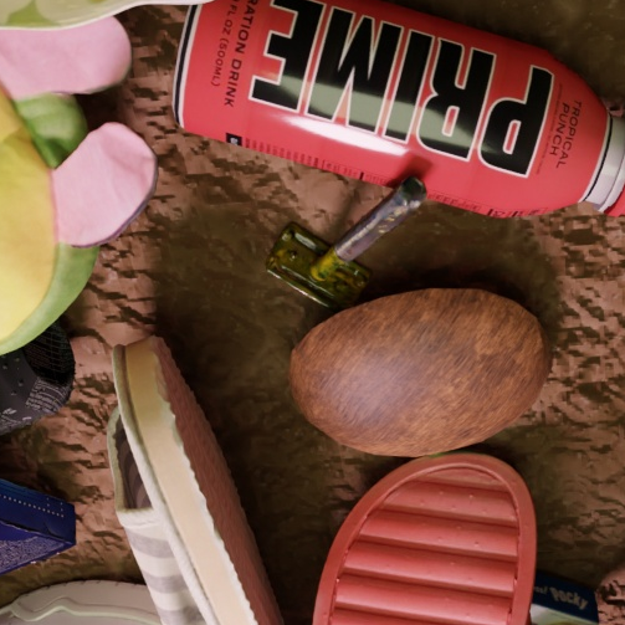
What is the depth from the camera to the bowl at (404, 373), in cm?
48.3
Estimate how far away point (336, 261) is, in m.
0.418
